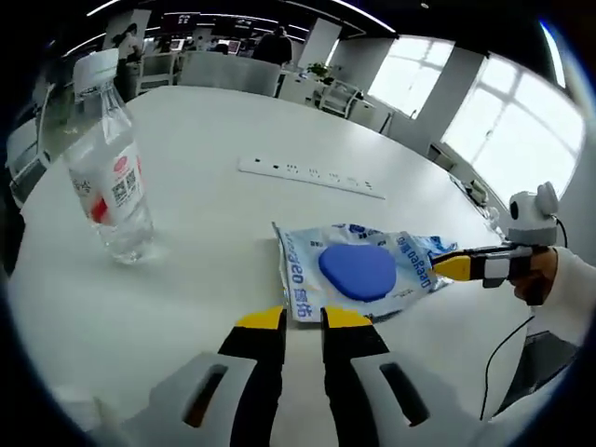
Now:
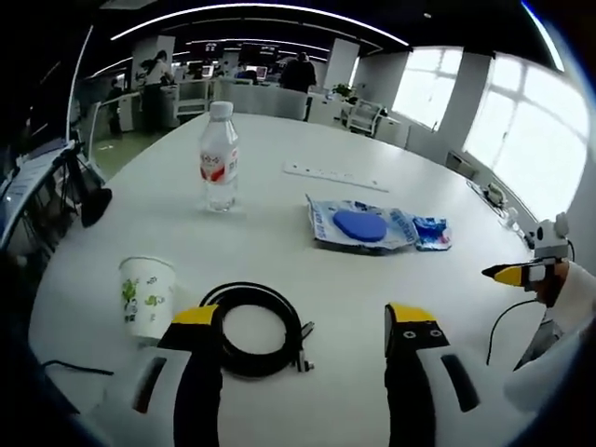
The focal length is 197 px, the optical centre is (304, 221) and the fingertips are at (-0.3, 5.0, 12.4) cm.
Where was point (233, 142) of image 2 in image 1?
[113, 141]
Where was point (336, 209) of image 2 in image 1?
[323, 244]
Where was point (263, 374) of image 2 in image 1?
out of view
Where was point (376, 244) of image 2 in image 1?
[386, 305]
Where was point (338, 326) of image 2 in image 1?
out of view
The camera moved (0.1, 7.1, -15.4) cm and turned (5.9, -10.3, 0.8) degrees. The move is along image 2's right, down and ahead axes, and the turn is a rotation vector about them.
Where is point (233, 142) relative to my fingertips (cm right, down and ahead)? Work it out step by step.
Same point in image 1: (113, 141)
Lens distortion: too large to triangulate
Estimated depth: about 24.2 cm
Right of the camera: about -9.7 cm
Down from the camera: about -10.9 cm
Offset = (right, down, depth) - fingertips = (-9.7, -10.9, 24.2) - (-0.3, 5.0, 12.4) = (-9.4, -15.9, 11.8) cm
If I closed now, would that point be between the fingertips? no
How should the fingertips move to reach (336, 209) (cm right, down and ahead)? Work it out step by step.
Same point in image 1: (323, 244)
Lens distortion: small
Without the rotation = (323, 244) rotated by (-5.9, 10.3, -0.8) degrees = (361, 266)
Disparity in y = 266 - 209 = 57 px
Pixels from centre = 266 - 221 = 45 px
Depth = (focal length * move down - pixels from centre * move ahead) / disparity = (197 * 7.1 - 45 * (-15.4)) / 57 = (1398.7 - (-693)) / 57 = 2091.7 / 57 = 36.7 cm
Right of the camera = (x - centre x) * depth / focal length = (336 - 304) * 36.7 / 197 = 6.0 cm
Down from the camera = (y - centre y) * depth / focal length = (209 - 221) * 36.7 / 197 = -2.2 cm
Offset = (right, down, depth) - fingertips = (6.0, -2.2, 36.7) - (-0.3, 5.0, 12.4) = (6.3, -7.2, 24.3) cm
If I closed now, would that point be between the fingertips? no
